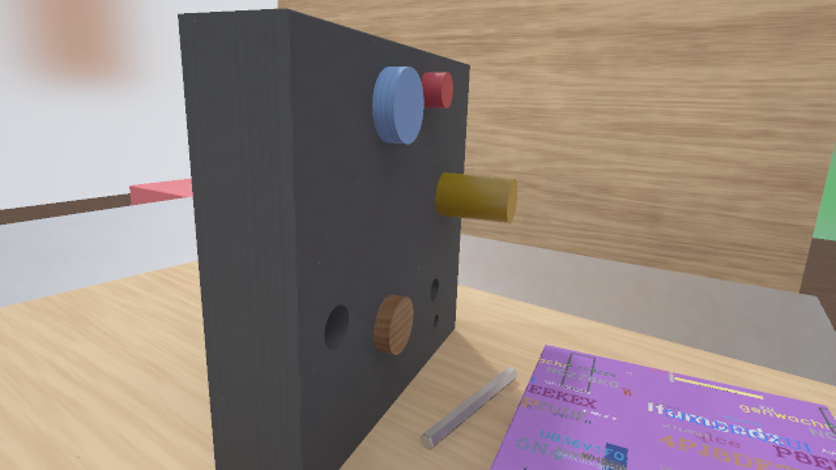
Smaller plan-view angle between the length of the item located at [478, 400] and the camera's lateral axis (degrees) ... 51 degrees
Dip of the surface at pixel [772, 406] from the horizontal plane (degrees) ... 0 degrees
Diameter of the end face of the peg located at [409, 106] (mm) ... 33 mm
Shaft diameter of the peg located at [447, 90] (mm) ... 18 mm
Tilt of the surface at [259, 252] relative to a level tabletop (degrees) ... 90 degrees
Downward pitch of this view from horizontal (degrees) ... 15 degrees
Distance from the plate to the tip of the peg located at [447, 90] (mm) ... 11 mm
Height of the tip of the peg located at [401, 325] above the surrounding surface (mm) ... 8 mm
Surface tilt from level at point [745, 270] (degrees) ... 90 degrees
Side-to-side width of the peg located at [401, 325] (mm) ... 29 mm
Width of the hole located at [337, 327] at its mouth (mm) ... 19 mm
